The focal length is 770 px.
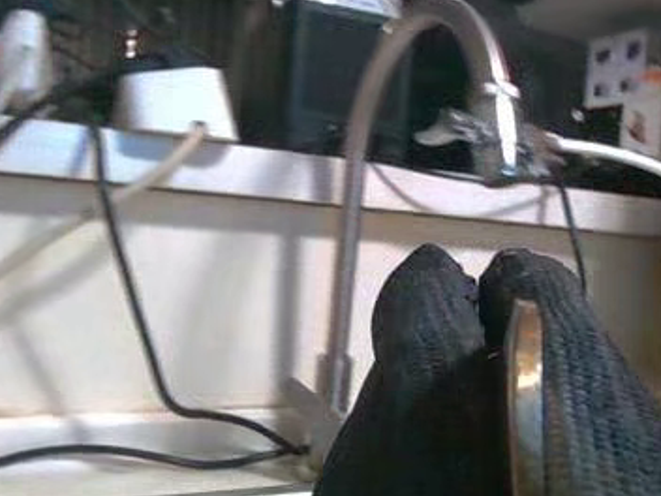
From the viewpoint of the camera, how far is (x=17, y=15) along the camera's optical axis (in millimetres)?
511

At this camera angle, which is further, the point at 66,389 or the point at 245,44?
the point at 245,44

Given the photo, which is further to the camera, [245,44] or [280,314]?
[245,44]

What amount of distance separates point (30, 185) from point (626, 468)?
522 millimetres

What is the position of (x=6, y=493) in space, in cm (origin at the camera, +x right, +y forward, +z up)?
(-20.1, 49.7, -15.4)

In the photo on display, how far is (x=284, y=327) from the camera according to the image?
0.60m

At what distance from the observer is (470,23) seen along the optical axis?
41.1 cm

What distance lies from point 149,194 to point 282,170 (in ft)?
0.32

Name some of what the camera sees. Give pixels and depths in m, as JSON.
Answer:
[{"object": "metal handle", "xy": [524, 419], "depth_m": 0.061}]

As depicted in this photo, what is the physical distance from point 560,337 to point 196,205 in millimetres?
513

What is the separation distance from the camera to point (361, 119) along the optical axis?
537 mm

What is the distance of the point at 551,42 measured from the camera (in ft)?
2.35

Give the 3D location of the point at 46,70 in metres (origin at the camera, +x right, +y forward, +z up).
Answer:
(-0.187, 0.523, 0.118)

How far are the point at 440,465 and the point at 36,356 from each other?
0.53 m

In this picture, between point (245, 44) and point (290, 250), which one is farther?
point (245, 44)

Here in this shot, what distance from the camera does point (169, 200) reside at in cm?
56.0

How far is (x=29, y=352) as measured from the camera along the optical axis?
543 millimetres

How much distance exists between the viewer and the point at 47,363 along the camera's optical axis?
0.55 metres
